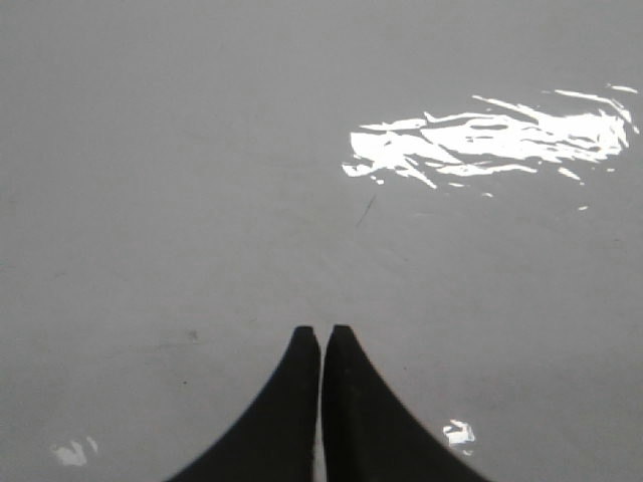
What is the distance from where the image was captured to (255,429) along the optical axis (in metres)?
0.073

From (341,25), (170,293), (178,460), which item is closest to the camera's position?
(178,460)

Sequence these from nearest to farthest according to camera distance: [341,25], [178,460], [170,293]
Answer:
[178,460] < [170,293] < [341,25]

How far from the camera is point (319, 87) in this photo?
0.238 metres

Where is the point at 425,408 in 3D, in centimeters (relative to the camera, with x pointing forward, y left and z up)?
(18.1, -3.7, -6.8)

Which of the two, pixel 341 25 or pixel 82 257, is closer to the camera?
pixel 82 257

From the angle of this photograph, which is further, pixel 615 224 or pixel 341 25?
pixel 341 25

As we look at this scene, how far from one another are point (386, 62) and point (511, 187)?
85 mm

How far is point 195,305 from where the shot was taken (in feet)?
0.652

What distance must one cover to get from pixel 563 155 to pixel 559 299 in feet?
0.214

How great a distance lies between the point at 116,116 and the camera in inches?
9.25

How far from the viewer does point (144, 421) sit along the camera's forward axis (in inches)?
7.25

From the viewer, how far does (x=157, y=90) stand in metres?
0.241

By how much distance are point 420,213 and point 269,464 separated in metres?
0.158

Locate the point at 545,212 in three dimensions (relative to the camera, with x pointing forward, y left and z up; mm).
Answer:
(208, -93, 4)

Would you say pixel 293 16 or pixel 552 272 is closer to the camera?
pixel 552 272

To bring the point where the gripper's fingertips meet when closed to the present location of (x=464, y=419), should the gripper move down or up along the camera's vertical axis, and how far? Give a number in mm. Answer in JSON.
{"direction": "down", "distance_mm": 38}

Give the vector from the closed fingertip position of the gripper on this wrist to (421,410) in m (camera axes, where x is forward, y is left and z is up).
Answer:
(0.064, -0.036, -0.035)

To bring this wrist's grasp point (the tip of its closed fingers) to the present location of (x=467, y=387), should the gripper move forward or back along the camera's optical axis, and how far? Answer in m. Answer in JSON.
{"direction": "forward", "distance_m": 0.066}

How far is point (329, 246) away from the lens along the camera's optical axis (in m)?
0.207

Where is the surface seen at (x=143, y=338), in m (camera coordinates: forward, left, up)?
(0.195, 0.070, -0.046)

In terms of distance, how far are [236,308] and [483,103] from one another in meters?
0.144

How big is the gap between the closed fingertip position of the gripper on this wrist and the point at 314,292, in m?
0.083

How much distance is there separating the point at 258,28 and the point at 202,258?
0.125m

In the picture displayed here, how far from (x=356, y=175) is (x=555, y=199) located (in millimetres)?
84

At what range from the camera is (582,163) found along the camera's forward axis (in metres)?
0.216

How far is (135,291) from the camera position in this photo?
202 millimetres
